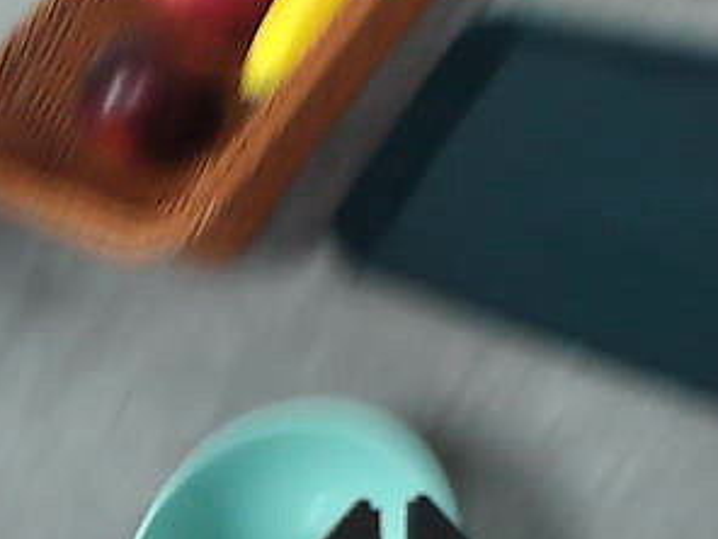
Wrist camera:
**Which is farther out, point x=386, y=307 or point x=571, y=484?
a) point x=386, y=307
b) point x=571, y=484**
a

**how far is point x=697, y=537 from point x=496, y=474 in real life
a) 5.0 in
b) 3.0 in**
b

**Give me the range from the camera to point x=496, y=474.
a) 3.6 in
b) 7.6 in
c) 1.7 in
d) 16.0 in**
d

